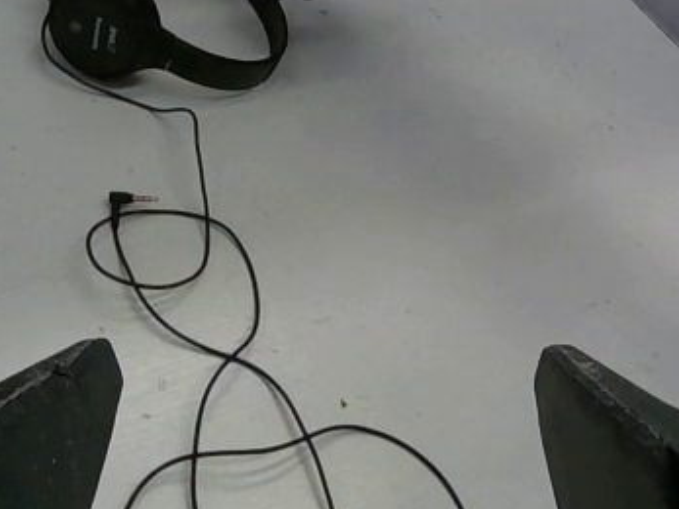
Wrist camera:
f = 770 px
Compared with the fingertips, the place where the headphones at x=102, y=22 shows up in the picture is higher.
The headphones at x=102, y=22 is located 15.9 in from the end effector's fingertips.
